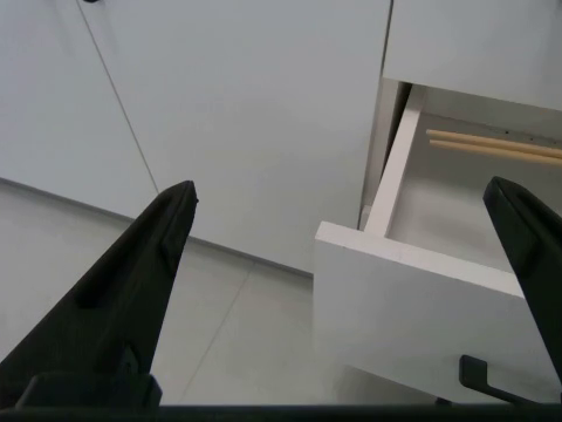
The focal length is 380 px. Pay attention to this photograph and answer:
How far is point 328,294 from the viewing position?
1.039ft

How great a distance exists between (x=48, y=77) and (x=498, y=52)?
2.029 ft

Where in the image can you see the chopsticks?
(528, 149)

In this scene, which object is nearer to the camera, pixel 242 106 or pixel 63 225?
pixel 242 106

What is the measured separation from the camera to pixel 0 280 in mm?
855

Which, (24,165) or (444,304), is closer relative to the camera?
(444,304)

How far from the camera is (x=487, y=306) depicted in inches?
9.78

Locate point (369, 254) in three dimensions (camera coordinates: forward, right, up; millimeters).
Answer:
(258, 61, -30)

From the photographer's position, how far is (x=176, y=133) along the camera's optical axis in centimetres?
58.5

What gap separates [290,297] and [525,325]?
55.0cm

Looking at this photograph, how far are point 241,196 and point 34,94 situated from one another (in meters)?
0.371

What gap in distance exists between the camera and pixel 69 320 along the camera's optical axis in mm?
77

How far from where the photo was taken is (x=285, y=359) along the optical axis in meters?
0.695

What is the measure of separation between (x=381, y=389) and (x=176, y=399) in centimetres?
36.0

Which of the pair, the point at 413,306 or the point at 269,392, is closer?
the point at 413,306

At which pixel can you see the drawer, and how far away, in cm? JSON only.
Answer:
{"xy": [412, 276], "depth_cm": 25.5}

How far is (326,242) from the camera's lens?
0.875 ft

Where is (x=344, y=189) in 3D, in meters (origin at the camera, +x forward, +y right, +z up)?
(0.532, 0.089, 0.031)

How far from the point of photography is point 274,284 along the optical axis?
0.788 metres
